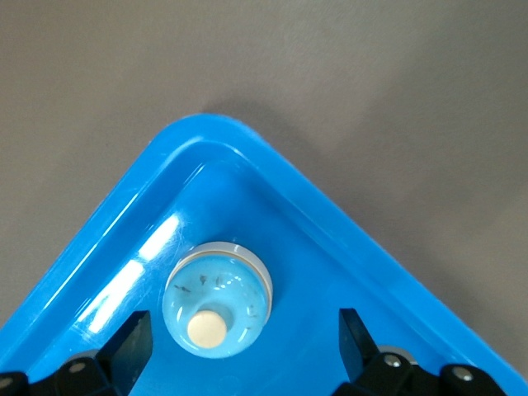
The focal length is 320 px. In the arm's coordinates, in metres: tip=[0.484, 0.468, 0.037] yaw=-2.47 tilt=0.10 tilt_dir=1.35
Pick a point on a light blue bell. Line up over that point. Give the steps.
Light blue bell: at (217, 307)
Going straight down, the gripper lands at: (245, 314)
Offset right in the image ≈ -0.014 m
Offset up in the image ≈ 0.005 m
Image right, in the arm's axes = (cos(yaw), sin(yaw)) = (cos(-2.47), sin(-2.47)) = (-0.783, -0.622)
Image up, in the arm's axes = (-sin(yaw), cos(yaw)) = (0.622, -0.783)
Move = offset right × image right + offset up × image up = -0.014 × (-0.783, -0.622) + 0.005 × (0.622, -0.783) = (0.014, 0.005) m
Goal = tip + move = (0.484, 0.468) + (0.014, 0.005) = (0.498, 0.473) m
Distance to move = √(0.014² + 0.005²) = 0.015 m
Already lined up (within 0.02 m)? 0.015 < 0.02, so yes
